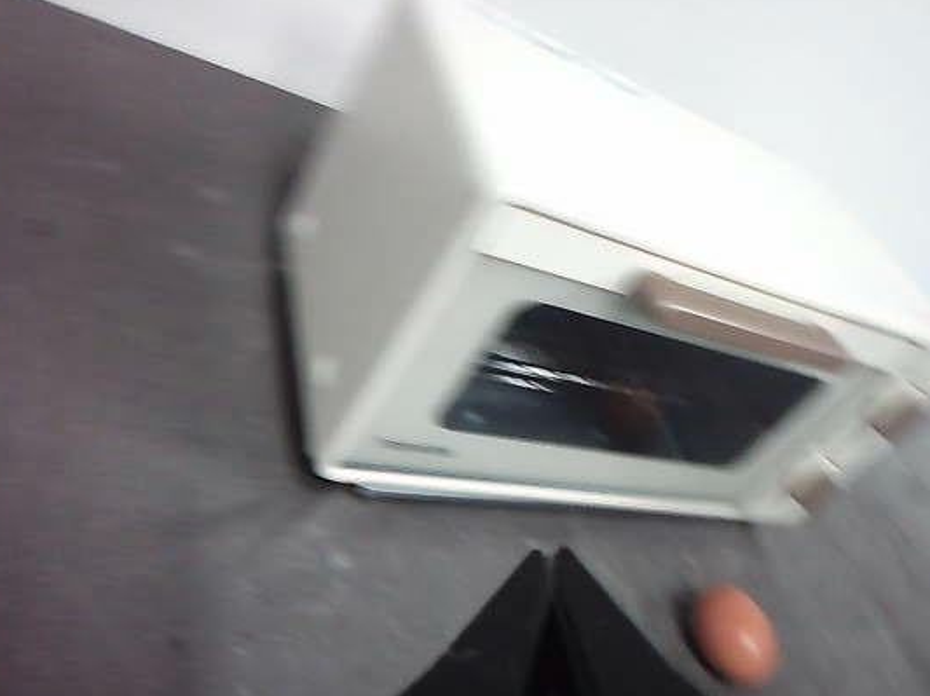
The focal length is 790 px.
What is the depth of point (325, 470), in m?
0.383
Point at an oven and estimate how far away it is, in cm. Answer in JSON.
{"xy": [574, 309], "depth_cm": 35.2}
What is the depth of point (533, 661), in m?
0.097
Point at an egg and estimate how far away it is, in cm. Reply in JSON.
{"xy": [733, 635], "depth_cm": 46.6}
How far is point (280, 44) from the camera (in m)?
0.680
